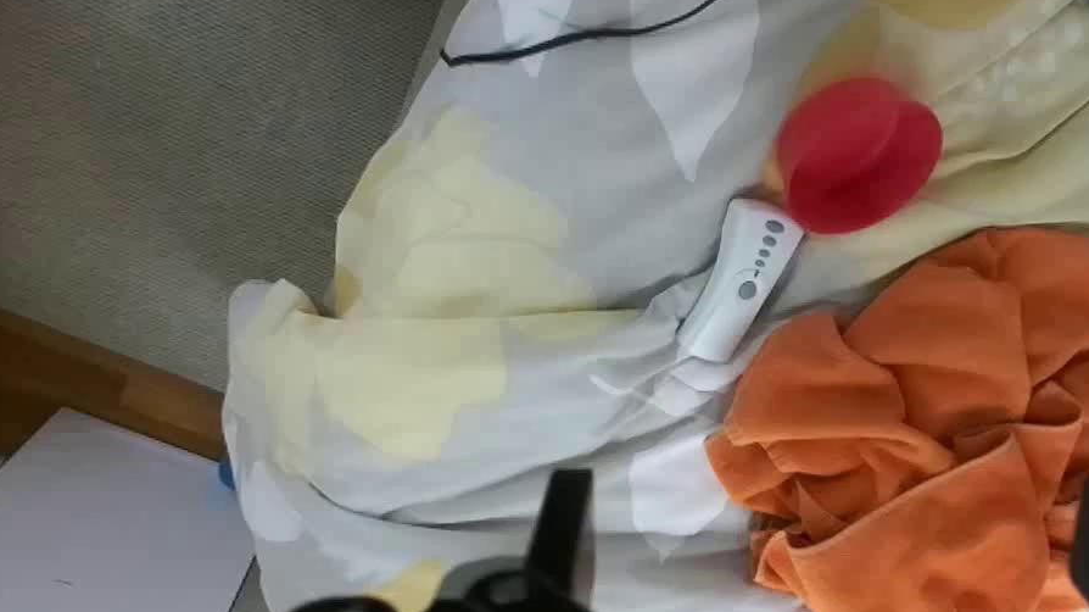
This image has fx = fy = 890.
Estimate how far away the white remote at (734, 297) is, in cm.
68.9
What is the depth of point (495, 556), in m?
0.746
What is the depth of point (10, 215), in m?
1.246
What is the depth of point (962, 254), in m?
0.713
